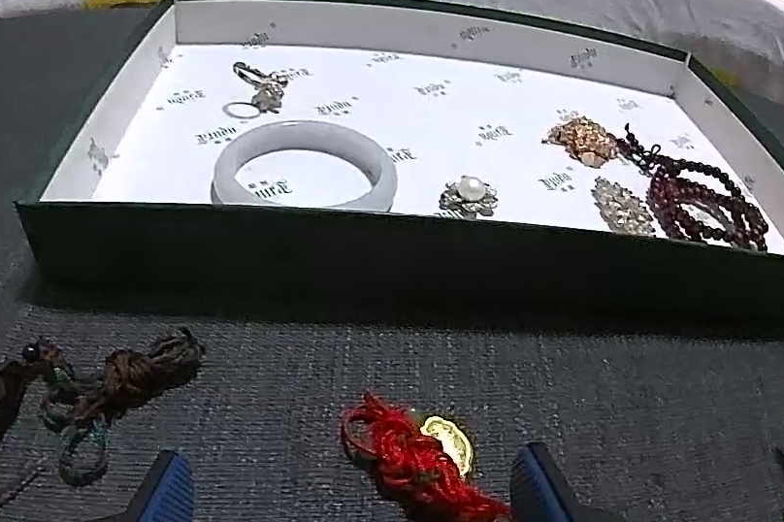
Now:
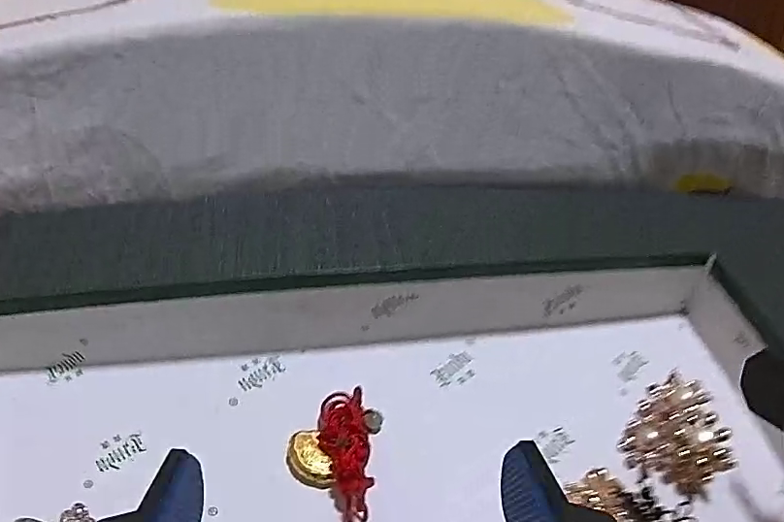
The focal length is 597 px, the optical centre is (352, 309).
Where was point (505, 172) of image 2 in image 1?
hidden
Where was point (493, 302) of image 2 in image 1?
[537, 46]
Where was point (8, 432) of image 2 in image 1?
[212, 65]
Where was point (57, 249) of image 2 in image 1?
hidden
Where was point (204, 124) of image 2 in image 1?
out of view
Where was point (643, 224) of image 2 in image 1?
hidden
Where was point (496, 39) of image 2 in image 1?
out of view
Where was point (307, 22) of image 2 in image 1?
out of view
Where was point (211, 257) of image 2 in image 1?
hidden
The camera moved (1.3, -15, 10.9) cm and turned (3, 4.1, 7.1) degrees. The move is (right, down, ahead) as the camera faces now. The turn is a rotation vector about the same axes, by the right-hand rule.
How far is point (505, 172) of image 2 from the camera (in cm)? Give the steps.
Same point in image 1: hidden, so can't triangulate
Depth by eye ≈ 38.1 cm
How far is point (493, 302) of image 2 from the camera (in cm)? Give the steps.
Same point in image 1: (537, 46)
Lens distortion: too large to triangulate
Depth by eye ≈ 22.8 cm
